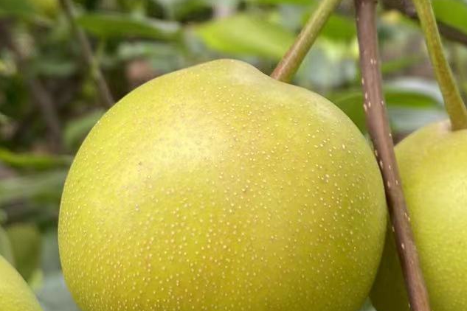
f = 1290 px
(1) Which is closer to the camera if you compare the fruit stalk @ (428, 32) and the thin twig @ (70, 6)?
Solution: It looks like the fruit stalk is nearer.
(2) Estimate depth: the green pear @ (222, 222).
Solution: About 236 mm from the camera.
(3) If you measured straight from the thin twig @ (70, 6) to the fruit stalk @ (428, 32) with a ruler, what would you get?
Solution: Looks like 270 mm.
